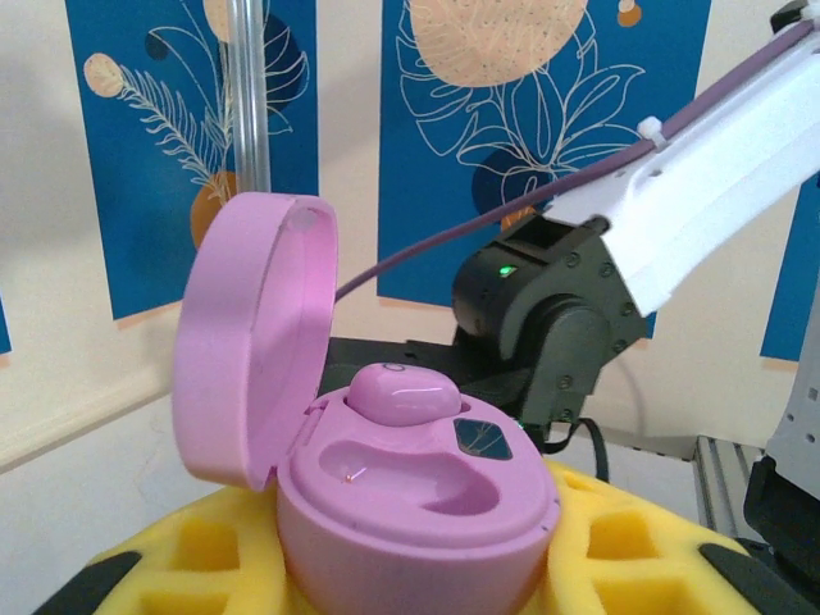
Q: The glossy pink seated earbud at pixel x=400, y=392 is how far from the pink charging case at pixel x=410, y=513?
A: 0.027 m
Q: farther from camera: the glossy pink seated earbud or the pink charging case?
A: the glossy pink seated earbud
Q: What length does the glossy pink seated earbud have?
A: 0.020 m
